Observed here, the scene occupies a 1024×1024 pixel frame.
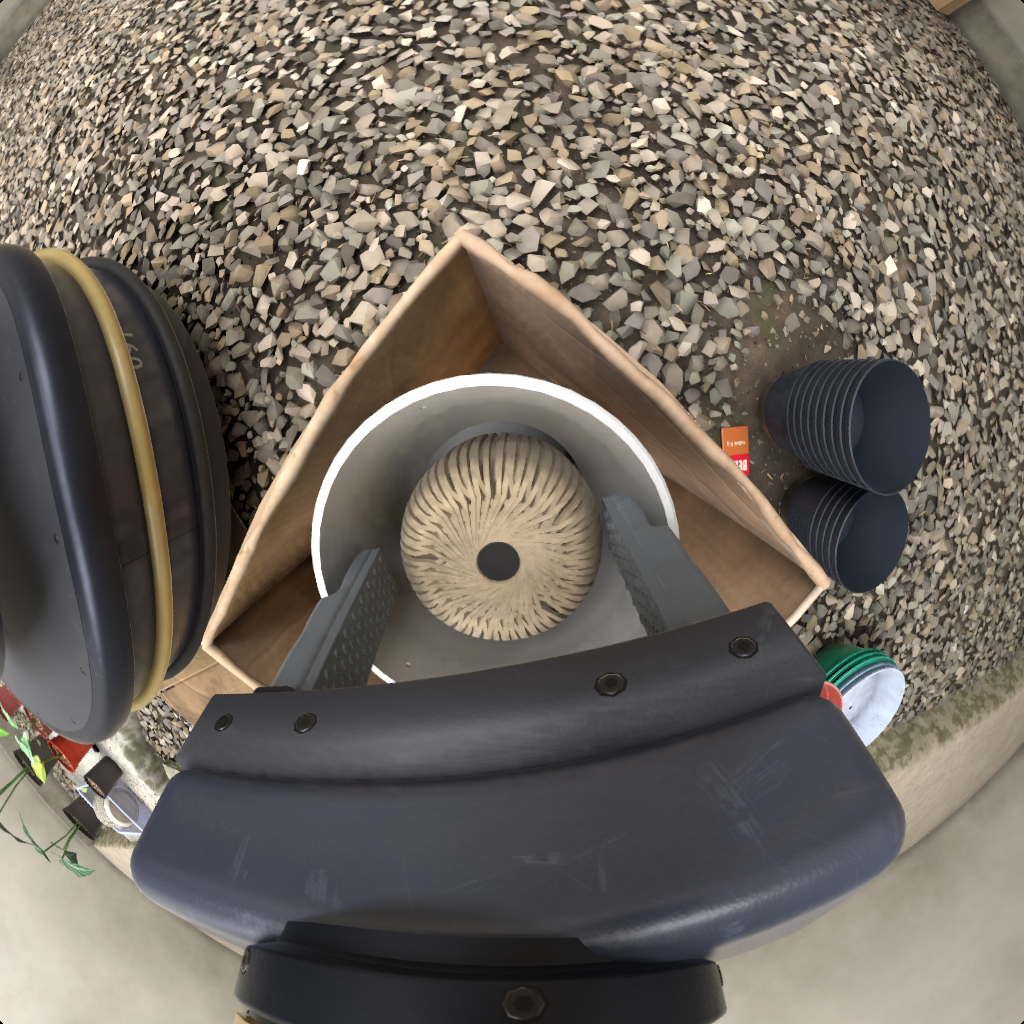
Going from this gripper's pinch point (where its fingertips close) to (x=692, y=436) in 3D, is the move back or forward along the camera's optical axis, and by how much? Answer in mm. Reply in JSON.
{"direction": "back", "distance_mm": 24}

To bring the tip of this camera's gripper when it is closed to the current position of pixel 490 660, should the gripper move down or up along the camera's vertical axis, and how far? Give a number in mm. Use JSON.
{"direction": "down", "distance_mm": 49}

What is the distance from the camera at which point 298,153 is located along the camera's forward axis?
0.340 meters

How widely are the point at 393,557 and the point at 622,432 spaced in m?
0.112

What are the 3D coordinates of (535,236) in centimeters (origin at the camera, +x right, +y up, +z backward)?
(2.3, 27.3, -37.2)

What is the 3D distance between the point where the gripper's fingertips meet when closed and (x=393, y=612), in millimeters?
52

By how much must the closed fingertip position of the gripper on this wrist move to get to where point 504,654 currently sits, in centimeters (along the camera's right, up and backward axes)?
(0.3, -4.7, -2.1)

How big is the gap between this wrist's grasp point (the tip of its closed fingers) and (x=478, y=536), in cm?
1.7

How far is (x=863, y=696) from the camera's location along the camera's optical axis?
46.0 centimetres

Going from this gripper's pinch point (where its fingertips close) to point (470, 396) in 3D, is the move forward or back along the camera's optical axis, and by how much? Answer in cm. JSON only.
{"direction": "back", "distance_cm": 2.3}

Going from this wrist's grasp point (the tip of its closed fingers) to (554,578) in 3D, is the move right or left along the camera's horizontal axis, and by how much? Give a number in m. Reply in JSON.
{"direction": "right", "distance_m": 0.020}

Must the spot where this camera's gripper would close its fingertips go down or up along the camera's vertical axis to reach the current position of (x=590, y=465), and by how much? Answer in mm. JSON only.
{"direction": "up", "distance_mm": 32}

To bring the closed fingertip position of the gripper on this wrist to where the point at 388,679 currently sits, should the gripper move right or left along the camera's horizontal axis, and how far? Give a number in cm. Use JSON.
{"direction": "left", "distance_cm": 3.9}

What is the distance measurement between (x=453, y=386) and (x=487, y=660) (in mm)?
112

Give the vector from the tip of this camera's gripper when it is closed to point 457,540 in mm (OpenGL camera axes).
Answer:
(-11, 3, 16)

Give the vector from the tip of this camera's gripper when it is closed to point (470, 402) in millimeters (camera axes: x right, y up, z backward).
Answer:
(-8, 50, 12)

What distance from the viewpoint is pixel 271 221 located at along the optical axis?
0.363 metres

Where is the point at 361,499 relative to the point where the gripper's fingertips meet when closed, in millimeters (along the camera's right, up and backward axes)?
(-49, 17, 3)

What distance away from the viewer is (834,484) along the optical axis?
345mm

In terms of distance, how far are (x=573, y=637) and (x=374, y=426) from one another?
11.2 cm
